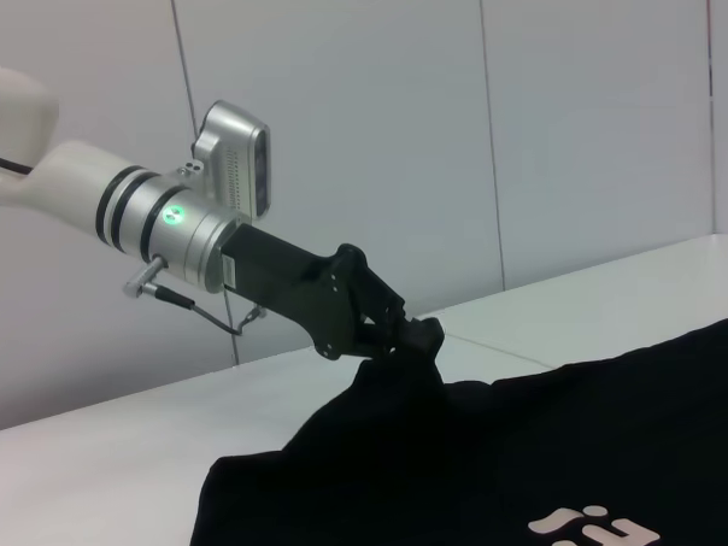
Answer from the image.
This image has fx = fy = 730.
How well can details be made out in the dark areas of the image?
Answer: The dark areas are nearly solid black, so little detail shows in them.
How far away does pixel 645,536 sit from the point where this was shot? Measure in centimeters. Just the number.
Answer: 40.2
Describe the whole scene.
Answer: A white and silver robot arm reaches in from the left, with its black gripper holding up part of a black cloth. The cloth is spread over a white surface and has a pale printed design near the bottom of the view. Behind it is a plain wall of pale panels.
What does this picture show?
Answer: A robot arm gripping a piece of black fabric on a white surface.
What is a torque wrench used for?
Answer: Tightening bolts to a set torque
